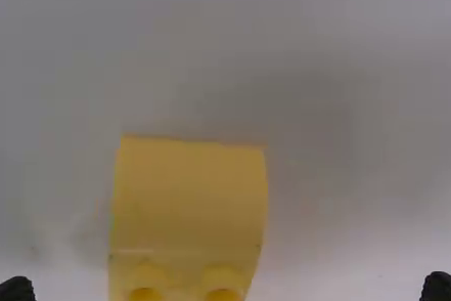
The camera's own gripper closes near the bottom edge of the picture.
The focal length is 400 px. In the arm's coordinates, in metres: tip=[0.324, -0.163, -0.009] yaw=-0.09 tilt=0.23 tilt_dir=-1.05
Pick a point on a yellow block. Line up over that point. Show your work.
Yellow block: at (190, 199)
Spot straight below the gripper: (229, 297)
Gap right in the image ≈ -0.007 m
Gap up in the image ≈ 0.028 m
Image right, in the arm's axes = (cos(yaw), sin(yaw)) = (cos(-0.09), sin(-0.09)) = (0.996, -0.090)
Image up, in the arm's axes = (-sin(yaw), cos(yaw)) = (0.090, 0.996)
Move = gap right · image right + gap up · image up = -0.007 · (0.996, -0.090) + 0.028 · (0.090, 0.996) = (-0.004, 0.029) m
Target = tip + move = (0.324, -0.163) + (-0.004, 0.029) = (0.320, -0.134) m
Distance to move = √((-0.004)² + 0.029²) = 0.029 m
Lined up to begin with (within 0.02 m)? 0.029 ≥ 0.02, so no
